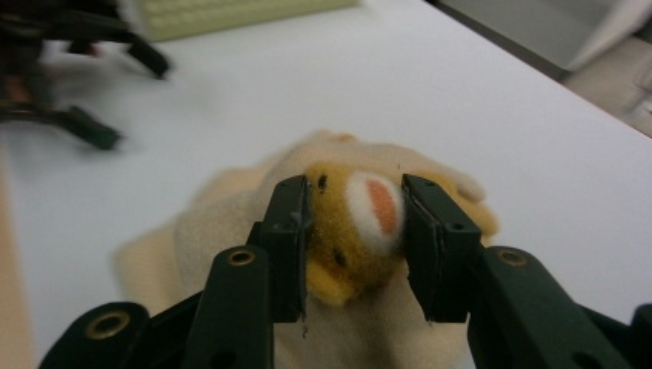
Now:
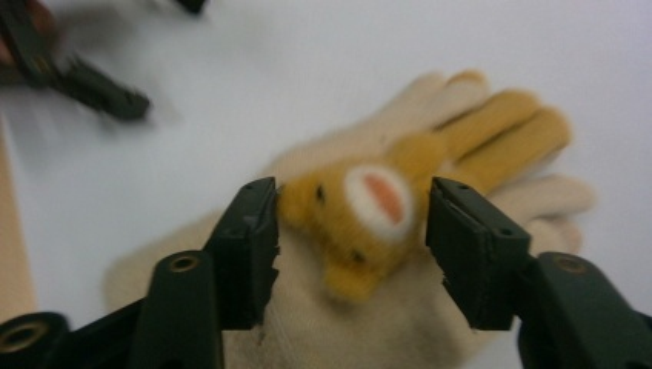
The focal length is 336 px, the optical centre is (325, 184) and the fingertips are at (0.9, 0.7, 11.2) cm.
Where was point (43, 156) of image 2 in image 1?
[34, 171]
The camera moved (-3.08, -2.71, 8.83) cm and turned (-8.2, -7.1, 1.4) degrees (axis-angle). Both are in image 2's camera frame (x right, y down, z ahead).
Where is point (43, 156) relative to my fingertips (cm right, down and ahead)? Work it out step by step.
Match in image 1: (34, 171)
Lens distortion: small
With the camera's turn undone = (34, 171) rotated by (8.2, 7.1, -1.4) degrees = (96, 132)
Shift in x = 96 - 43 = 53 px
Pixels from centre = 96 - 325 = -229 px
Depth = (focal length · move right - pixels from centre · move ahead) / shift = (336 · (-3.08) - (-229) · 8.83) / 53 = (-1034.88 - (-2022.07)) / 53 = 987.19 / 53 = 18.6 cm
Right of the camera ≈ -15.8 cm
Down from the camera ≈ -1.6 cm
From the fingertips = (right, down, depth) - fingertips = (-15.8, -1.6, 18.6) - (0.9, 0.7, 11.2) = (-16.7, -2.3, 7.4) cm
Between the fingers? no
